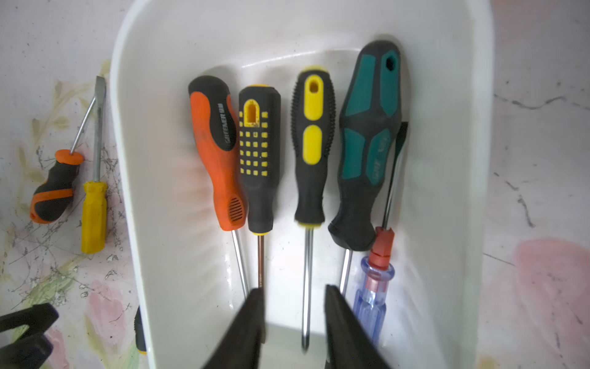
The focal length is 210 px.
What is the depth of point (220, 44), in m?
0.127
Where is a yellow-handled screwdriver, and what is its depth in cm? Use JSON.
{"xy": [95, 201], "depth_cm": 20.1}
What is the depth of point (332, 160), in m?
0.144
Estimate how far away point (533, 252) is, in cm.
12.3
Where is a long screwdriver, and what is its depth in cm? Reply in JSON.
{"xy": [312, 104], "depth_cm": 11.6}
